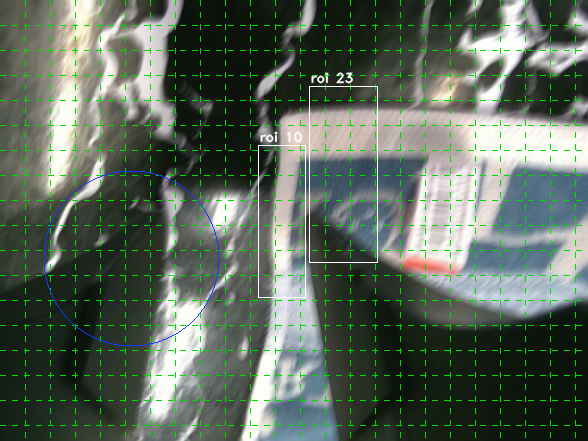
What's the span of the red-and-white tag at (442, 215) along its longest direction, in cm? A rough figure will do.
4
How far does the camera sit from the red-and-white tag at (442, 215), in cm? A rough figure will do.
14
